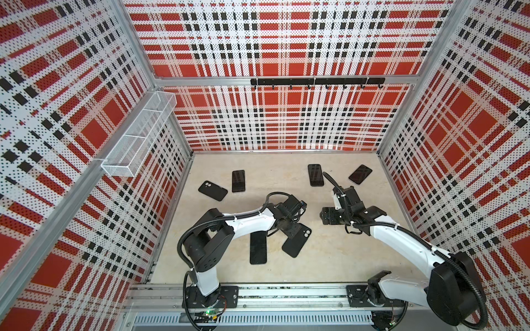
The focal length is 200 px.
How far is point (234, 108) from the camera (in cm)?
105.6
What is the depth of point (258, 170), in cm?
114.8
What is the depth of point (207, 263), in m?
0.467
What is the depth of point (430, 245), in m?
0.469
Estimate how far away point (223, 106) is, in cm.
104.1
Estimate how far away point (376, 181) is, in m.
1.081
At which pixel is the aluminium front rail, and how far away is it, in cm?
(157, 296), 76.4 cm
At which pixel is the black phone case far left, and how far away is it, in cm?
(209, 188), 106.7 cm
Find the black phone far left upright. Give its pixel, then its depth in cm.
(238, 183), 107.8 cm
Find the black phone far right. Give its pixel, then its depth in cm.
(363, 172), 116.0 cm
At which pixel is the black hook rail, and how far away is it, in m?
(254, 82), 0.891 m
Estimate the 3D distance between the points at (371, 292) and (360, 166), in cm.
66.7
